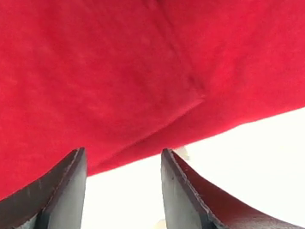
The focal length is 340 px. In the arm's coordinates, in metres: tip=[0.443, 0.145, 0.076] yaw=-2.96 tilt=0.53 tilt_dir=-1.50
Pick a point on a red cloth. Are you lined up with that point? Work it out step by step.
Red cloth: pixel (34, 44)
Spot straight below the gripper: (117, 113)
Offset right in the picture ≈ -0.045 m
Offset up in the picture ≈ 0.042 m
Picture right, in the arm's axes = (cos(yaw), sin(yaw)) = (cos(-2.96), sin(-2.96)) = (-0.984, -0.181)
Picture up, in the arm's axes = (-sin(yaw), cos(yaw)) = (0.181, -0.984)
Move = offset right * picture right + offset up * picture up = -0.045 * (-0.984, -0.181) + 0.042 * (0.181, -0.984) = (0.052, -0.033) m
Target = tip + move = (0.443, 0.145) + (0.052, -0.033) = (0.495, 0.112) m
Length of the move = sqrt(0.052^2 + (-0.033)^2) = 0.062 m
Lined up (within 0.02 m)? 0.062 >= 0.02, so no
